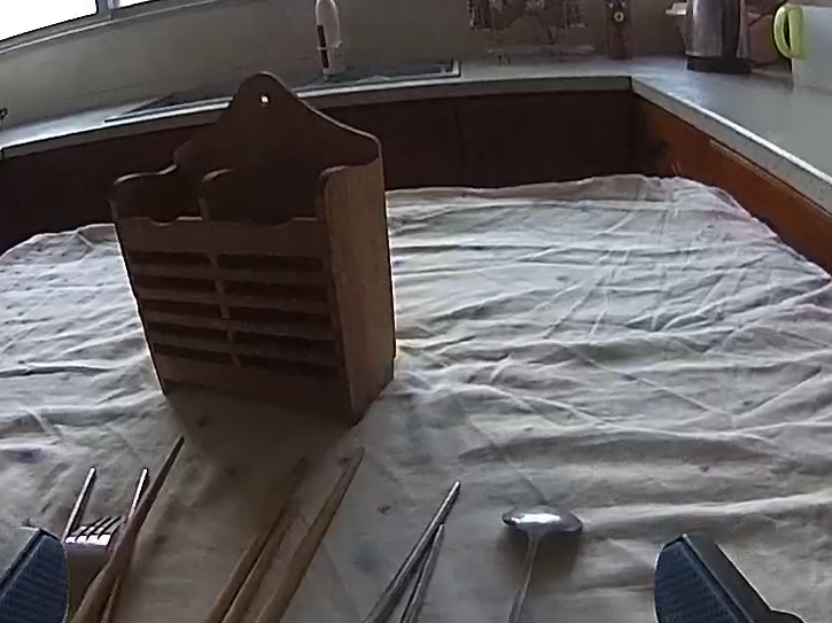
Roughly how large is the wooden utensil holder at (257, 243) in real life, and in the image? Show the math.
True size: about 18.8 cm
Edges: (239, 87), (263, 399)
Size in the image = sqrt((263 - 239)^2 + (399 - 87)^2) = 313 px
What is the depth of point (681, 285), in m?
0.495
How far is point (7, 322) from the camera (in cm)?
58.9
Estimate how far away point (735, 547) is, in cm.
25.9
